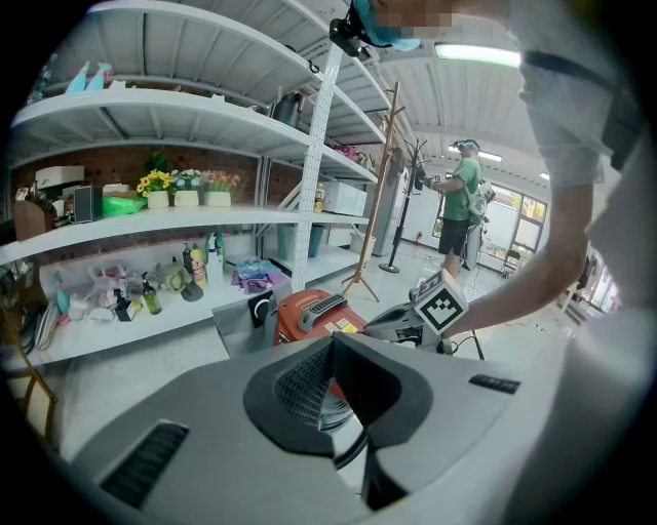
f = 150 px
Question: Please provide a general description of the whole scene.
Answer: The wide-angle view shows an indoor room with shelving that holds potted flowers, bottles and assorted household items. Gripper equipment occupies the foreground, with a person's arm reaching in from the right. Another person stands in the background near coat stands and windows.

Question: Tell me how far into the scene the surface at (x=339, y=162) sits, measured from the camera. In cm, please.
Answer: 94.2cm.

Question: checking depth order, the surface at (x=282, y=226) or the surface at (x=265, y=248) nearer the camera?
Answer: The surface at (x=282, y=226).

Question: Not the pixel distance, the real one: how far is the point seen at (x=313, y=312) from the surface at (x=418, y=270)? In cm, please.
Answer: 238.7cm.

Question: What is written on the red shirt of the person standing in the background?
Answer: The shirt is green, not red, and no writing is legible on it.

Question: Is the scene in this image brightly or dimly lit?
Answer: It is brightly lit.

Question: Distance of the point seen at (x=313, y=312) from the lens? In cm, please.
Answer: 31.6cm.

